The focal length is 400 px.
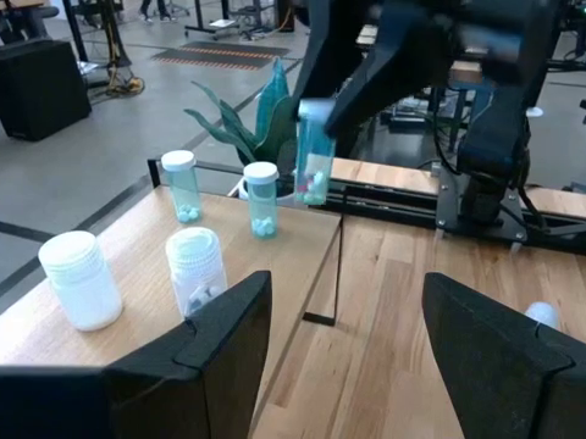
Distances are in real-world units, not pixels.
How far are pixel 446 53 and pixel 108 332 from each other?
27.8 centimetres

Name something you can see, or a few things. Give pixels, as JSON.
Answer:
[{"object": "clear greenish bottle", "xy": [316, 154]}]

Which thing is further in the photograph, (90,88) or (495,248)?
(90,88)

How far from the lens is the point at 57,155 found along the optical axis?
2.803m

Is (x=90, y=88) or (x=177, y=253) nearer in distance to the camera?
(x=177, y=253)

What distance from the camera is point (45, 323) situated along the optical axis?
276 mm

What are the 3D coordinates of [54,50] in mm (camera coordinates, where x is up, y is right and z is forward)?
(1234, -1733, 2989)

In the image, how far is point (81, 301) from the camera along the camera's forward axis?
25.6cm

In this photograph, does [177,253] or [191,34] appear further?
[191,34]

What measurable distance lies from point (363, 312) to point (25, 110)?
126.17 inches

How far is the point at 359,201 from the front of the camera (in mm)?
636

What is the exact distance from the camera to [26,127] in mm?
2936

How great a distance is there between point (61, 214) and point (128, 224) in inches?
84.83

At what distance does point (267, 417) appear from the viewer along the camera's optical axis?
364mm

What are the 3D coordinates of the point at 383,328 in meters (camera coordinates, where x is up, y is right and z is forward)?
(-0.124, 0.104, 0.442)

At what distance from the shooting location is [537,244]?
0.546 m

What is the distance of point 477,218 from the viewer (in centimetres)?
55.9

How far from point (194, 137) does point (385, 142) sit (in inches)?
55.56
